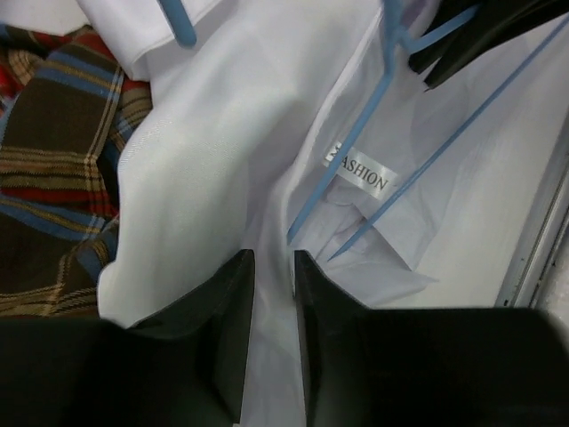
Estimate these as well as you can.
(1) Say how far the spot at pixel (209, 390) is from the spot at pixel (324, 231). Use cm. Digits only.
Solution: 17.9
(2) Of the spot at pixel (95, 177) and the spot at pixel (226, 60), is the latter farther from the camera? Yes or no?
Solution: no
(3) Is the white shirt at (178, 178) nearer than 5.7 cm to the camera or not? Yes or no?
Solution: no
